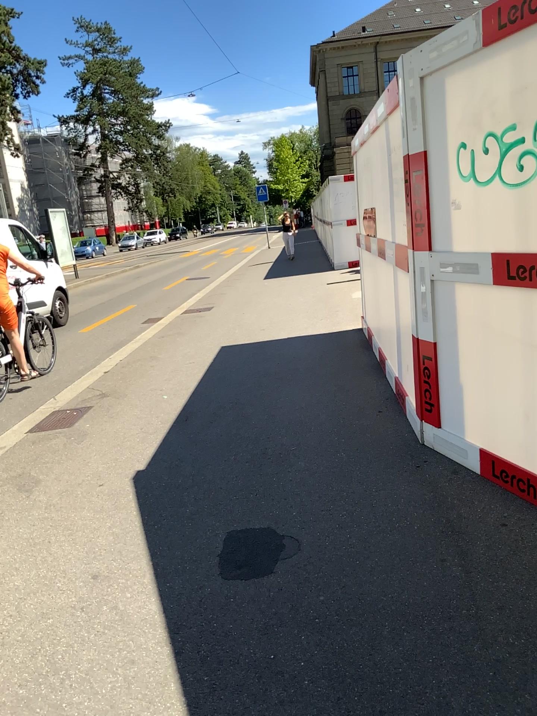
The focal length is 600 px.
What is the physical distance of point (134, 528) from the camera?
2.95 meters

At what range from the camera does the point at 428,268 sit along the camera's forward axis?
3.20 metres

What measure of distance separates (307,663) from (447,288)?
6.33ft

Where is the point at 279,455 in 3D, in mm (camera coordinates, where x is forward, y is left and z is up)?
(3615, -61, -607)

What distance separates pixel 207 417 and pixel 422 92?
2.64 m

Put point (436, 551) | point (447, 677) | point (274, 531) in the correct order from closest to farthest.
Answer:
point (447, 677) → point (436, 551) → point (274, 531)

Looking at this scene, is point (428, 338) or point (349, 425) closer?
point (428, 338)

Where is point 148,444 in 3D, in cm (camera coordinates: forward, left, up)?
(461, 94, -69)

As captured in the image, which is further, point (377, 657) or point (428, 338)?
point (428, 338)

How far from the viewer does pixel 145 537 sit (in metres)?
2.83

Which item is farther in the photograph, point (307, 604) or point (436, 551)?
point (436, 551)

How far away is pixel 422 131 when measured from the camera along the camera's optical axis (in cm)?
300

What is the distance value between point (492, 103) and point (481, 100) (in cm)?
7

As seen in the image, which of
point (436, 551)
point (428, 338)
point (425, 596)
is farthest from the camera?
point (428, 338)

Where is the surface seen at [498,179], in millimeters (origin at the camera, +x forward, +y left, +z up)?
(2545, -976, 756)

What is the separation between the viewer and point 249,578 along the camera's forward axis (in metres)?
2.40

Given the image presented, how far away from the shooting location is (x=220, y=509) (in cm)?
302

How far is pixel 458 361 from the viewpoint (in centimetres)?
306

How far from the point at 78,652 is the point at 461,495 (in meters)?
1.81

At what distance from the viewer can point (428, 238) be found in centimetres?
312

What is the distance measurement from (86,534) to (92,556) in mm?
258

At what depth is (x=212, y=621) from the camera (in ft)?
7.13

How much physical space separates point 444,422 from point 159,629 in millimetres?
1899
